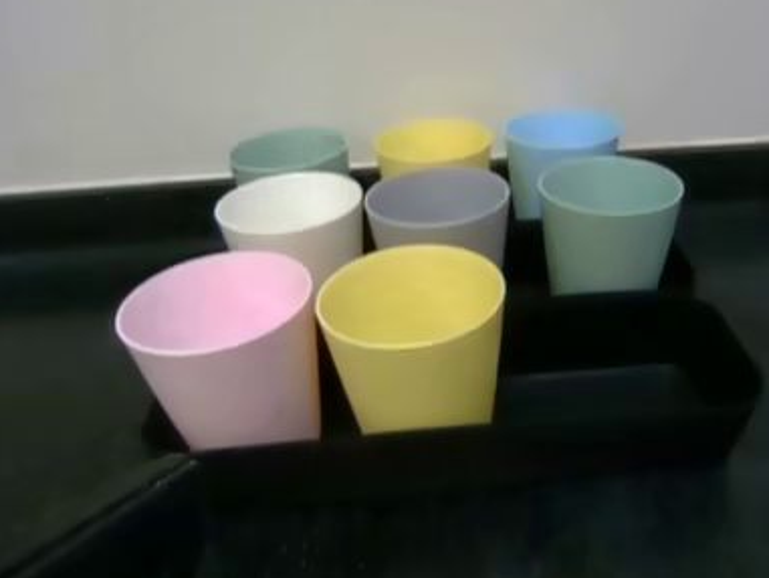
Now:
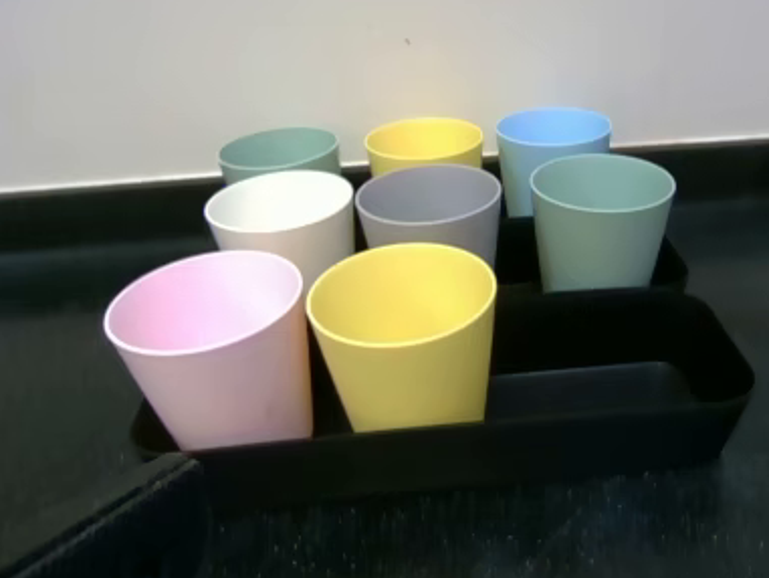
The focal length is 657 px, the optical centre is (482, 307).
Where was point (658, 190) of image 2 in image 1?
[667, 194]
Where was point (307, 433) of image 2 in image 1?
[316, 434]
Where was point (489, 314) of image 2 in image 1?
[498, 316]
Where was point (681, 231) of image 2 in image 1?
[689, 234]
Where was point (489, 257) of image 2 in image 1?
[498, 260]
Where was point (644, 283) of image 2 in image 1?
[652, 287]
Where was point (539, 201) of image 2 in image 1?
[548, 203]
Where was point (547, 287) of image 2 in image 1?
[556, 290]
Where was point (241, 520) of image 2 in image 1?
[249, 520]
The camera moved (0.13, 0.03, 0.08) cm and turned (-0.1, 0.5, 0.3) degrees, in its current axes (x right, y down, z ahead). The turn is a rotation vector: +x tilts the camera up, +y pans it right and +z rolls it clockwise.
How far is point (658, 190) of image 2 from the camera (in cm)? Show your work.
Match in image 1: (667, 194)
Lens distortion: small
Without the rotation = (667, 194) rotated by (0.1, -0.5, -0.3) degrees = (660, 192)
Parallax in x = 660 − 658 = 2 px, too small to triangulate
Depth ≈ 34.8 cm
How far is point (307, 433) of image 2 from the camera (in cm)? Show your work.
Match in image 1: (316, 434)
Lens distortion: small
Without the rotation = (316, 434) rotated by (0.1, -0.5, -0.3) degrees = (311, 434)
Parallax in x = 311 − 307 = 4 px, too small to triangulate
Depth ≈ 28.7 cm
